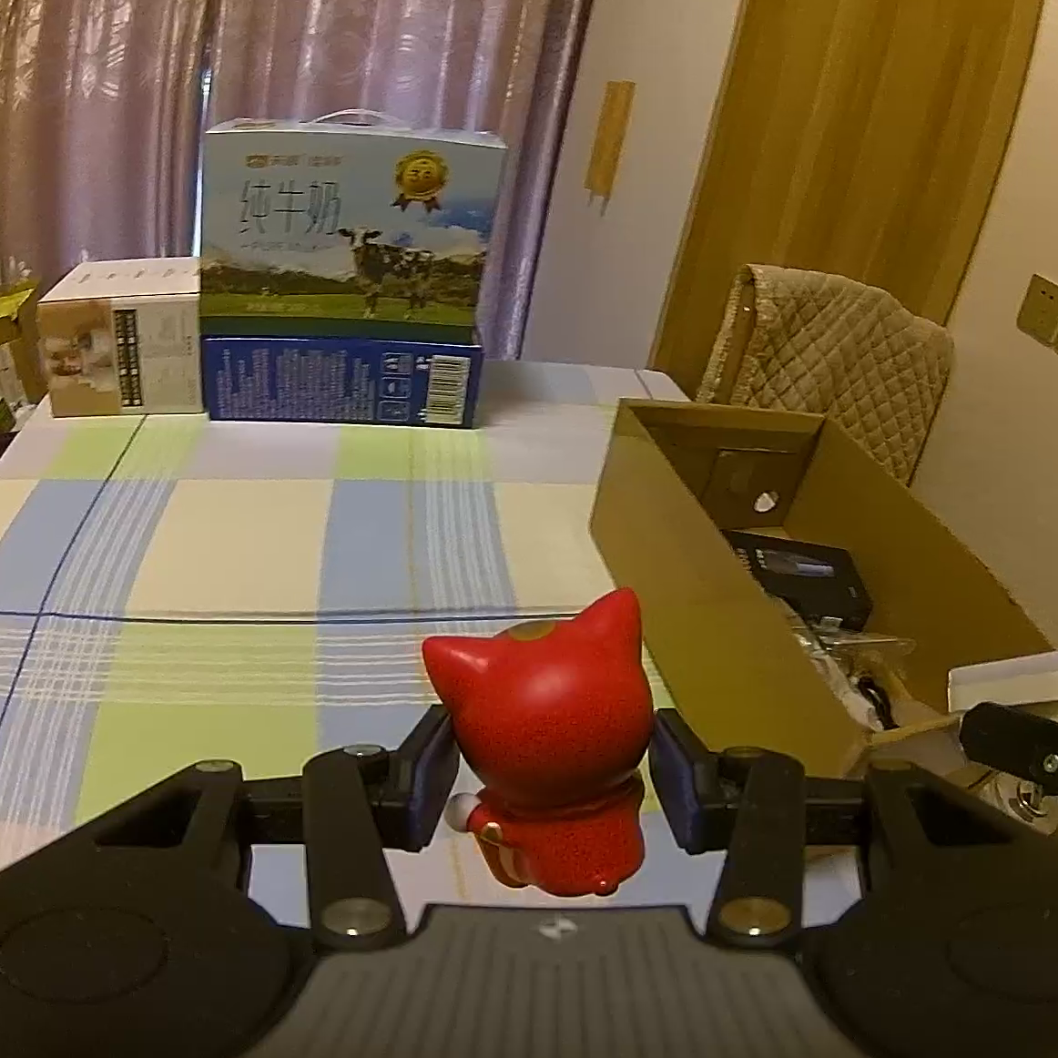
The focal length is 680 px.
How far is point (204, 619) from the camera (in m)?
0.417
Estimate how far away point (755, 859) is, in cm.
7.1
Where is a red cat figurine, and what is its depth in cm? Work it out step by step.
Position in the image: (547, 705)
Endpoints: (468, 763), (649, 736)
Span in pixels = sqrt((649 - 468)^2 + (763 - 736)^2) = 183 px
True span ≈ 3.6 cm
Distance = focal length * true span / span in pixels = 680 * 3.6 / 183 = 13.4 cm
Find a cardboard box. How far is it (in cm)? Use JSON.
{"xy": [335, 381], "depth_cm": 60.9}
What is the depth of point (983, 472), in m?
0.874
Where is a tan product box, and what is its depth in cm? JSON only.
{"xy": [117, 327], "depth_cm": 51.9}
